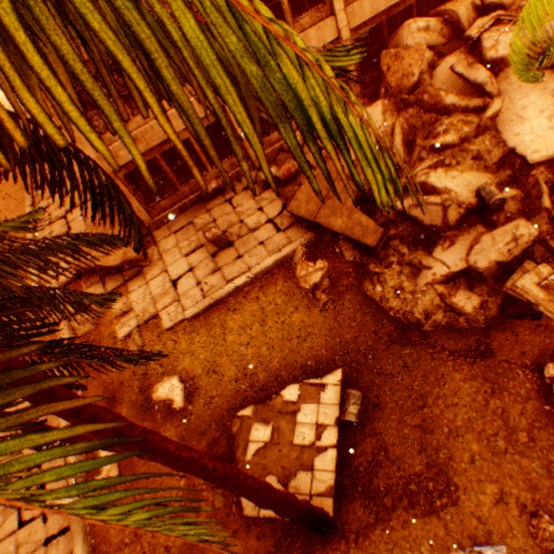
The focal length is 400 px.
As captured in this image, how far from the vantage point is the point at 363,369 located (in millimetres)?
10880

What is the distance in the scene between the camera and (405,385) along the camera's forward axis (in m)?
9.95

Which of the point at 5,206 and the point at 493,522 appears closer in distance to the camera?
the point at 493,522

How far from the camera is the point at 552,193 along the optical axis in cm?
1179

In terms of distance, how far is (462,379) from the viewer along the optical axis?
9.41 metres

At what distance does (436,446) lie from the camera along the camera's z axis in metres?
8.62

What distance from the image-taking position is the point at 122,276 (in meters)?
16.1

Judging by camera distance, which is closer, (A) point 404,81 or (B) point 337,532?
(B) point 337,532

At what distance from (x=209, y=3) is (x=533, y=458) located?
9.70 meters

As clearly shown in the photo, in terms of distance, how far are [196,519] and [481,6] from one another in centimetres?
1910

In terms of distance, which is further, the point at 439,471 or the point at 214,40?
the point at 439,471

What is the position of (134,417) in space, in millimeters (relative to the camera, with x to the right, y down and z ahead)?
(-4465, 4541, 12751)

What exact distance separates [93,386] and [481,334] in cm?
1270

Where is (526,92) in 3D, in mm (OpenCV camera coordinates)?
(8293, -6057, 13067)

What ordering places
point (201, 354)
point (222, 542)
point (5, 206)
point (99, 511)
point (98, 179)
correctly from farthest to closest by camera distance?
1. point (5, 206)
2. point (201, 354)
3. point (98, 179)
4. point (222, 542)
5. point (99, 511)

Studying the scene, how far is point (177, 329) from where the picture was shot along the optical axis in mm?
13263

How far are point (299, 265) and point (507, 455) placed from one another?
7.63m

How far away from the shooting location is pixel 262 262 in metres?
13.5

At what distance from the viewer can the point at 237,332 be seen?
1225 centimetres

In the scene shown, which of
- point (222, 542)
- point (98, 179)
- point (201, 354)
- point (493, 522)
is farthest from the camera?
point (201, 354)

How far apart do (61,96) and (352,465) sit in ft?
31.4

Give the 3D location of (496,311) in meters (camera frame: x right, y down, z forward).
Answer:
(5.89, 0.94, 10.07)

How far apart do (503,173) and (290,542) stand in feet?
40.5
